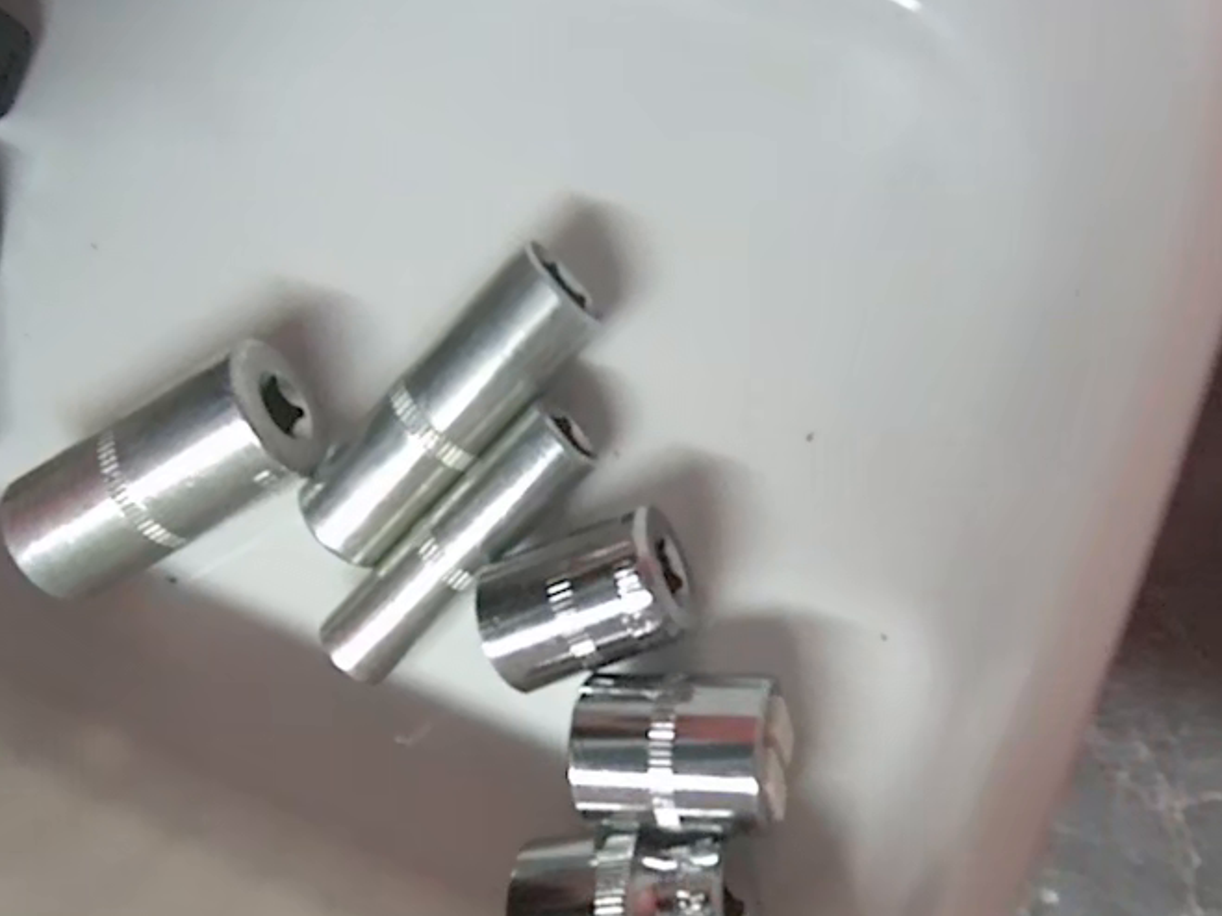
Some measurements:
1. To push the slim socket at (x=534, y=462) toward the short socket at (x=214, y=440), which side of the slim socket at (x=534, y=462) does my hand go on, right or left, from the camera's view?
A) right
B) left
A
2. From the camera's view, the space between the short socket at (x=214, y=440) and the slim socket at (x=534, y=462) lies on which side of the short socket at (x=214, y=440), left or right?
A) right
B) left
A
